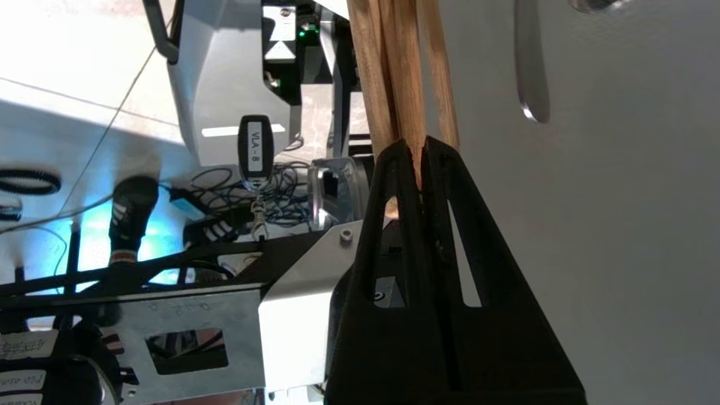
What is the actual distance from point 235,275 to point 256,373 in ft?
0.364

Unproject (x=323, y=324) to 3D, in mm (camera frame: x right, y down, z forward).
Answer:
(-27, 91, 369)

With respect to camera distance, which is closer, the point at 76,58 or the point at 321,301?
the point at 321,301

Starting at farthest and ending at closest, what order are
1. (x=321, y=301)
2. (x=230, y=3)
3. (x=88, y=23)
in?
(x=88, y=23), (x=230, y=3), (x=321, y=301)

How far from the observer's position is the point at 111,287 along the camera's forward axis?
32.9 centimetres

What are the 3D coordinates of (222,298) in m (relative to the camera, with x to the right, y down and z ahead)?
(-0.093, 0.065, 0.338)

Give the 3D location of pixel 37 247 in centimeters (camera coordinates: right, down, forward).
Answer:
(-100.1, 14.0, 155.2)

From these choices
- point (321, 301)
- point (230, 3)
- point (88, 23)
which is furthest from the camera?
point (88, 23)

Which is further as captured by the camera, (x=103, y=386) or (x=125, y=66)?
(x=125, y=66)

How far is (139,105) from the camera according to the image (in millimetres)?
1065

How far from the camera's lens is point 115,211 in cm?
134.5

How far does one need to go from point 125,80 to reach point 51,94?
0.149 m

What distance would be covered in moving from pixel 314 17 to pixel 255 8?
0.414 ft

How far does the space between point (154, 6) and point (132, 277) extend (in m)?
0.388

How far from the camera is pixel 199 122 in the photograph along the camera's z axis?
731mm

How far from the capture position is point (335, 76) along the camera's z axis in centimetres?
69.6

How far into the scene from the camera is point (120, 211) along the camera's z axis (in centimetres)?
132.6

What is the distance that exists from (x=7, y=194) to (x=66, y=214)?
0.585 ft

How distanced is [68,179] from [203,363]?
108.1 centimetres

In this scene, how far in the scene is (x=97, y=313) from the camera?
330mm

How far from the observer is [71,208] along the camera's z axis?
1385 mm

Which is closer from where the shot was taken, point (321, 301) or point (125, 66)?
point (321, 301)

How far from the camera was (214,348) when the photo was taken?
38.3cm
